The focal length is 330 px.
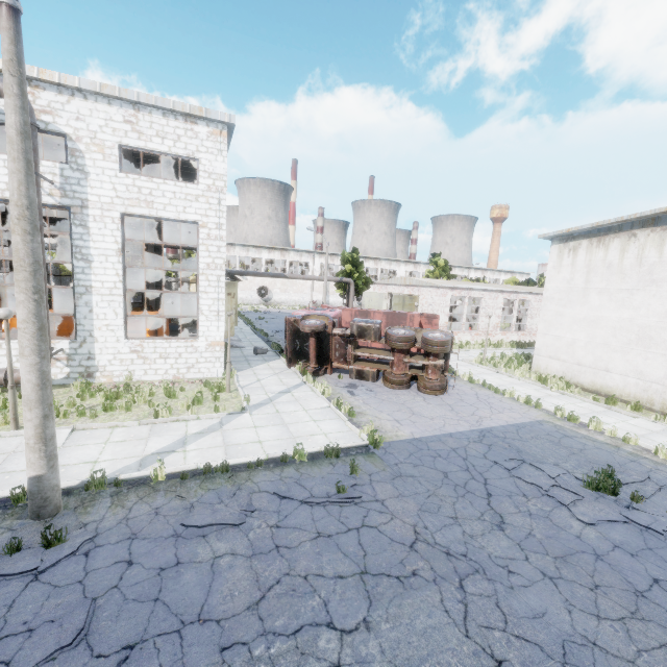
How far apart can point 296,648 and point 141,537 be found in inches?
135

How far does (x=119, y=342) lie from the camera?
13906 millimetres

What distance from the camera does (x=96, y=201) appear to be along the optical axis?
12.9m

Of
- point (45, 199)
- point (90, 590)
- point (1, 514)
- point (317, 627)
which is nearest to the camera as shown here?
point (317, 627)

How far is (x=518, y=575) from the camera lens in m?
5.68

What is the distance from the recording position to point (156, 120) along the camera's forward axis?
13.1 metres

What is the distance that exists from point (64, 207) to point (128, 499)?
38.1ft

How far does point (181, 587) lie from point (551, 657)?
5263mm

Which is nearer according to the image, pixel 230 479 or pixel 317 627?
pixel 317 627

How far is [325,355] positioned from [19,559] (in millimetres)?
12798

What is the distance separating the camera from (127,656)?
162 inches

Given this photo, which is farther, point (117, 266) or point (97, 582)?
point (117, 266)

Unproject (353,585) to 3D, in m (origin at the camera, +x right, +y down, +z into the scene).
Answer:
(0.32, 4.00, 5.30)

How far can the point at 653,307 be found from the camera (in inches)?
576

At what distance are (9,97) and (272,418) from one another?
954cm

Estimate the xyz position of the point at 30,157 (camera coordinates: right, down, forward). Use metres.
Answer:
(-4.98, -2.89, 5.49)

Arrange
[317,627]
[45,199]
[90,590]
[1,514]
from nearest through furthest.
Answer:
[317,627] → [90,590] → [1,514] → [45,199]

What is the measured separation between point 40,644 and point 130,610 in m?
0.97

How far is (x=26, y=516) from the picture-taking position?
20.6 feet

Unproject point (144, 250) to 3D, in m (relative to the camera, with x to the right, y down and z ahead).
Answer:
(-16.68, -7.31, 29.41)

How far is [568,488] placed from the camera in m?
8.24

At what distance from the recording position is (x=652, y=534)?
6.91 meters

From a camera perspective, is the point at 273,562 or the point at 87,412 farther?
the point at 87,412
